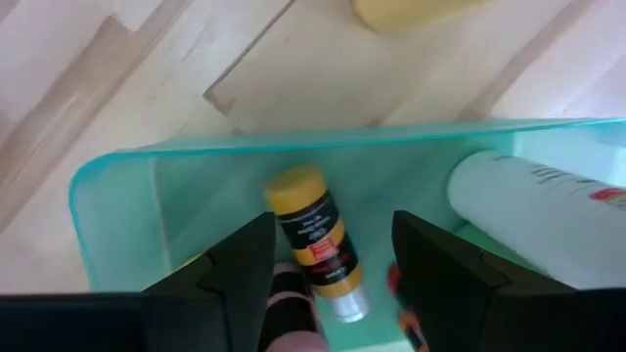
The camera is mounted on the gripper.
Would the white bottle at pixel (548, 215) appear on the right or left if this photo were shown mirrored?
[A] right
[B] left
[B]
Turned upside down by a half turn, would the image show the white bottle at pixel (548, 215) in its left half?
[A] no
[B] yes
[B]
